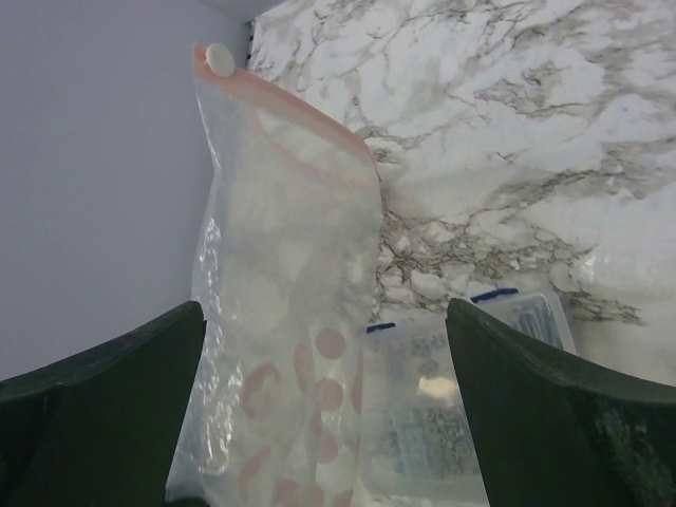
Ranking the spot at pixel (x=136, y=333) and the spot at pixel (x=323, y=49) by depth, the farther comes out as the spot at pixel (x=323, y=49).
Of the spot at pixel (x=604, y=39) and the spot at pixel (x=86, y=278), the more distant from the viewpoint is the spot at pixel (x=86, y=278).
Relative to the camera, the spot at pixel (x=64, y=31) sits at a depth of fifty-two centimetres.
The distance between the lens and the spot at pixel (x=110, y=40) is fifty-six centimetres.
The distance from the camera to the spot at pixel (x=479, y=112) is thirty-five centimetres.
